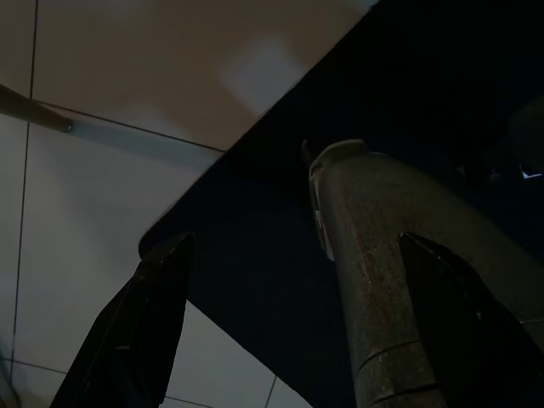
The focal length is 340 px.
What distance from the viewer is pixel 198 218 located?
1.339ft

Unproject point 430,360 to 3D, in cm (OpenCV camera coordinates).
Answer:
(4.2, 4.0, 8.8)

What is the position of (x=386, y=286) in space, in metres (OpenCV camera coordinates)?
(0.039, 0.027, 0.113)

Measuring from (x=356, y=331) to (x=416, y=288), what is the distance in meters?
0.028

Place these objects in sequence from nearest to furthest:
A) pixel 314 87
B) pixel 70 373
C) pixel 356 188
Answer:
pixel 70 373 < pixel 356 188 < pixel 314 87

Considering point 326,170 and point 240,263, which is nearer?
point 326,170

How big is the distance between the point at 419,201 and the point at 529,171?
257mm

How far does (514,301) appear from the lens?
0.099m

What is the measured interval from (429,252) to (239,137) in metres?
0.330

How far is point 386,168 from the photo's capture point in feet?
0.592

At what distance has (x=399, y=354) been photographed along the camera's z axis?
97 mm

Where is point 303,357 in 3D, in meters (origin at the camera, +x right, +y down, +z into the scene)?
(0.044, 0.197, 0.444)

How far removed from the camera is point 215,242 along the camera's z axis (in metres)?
0.410

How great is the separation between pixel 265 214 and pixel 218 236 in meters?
0.062

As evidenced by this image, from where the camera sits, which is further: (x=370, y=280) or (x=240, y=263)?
(x=240, y=263)

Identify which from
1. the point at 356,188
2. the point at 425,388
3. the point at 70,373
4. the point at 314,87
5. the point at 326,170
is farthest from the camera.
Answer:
the point at 314,87

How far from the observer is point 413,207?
139mm

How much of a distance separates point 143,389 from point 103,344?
0.046 ft

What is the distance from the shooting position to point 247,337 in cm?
43.1

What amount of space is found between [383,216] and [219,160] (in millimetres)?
286

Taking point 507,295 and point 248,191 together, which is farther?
point 248,191

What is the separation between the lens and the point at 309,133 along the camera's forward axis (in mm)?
387

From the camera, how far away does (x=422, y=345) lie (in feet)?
0.316
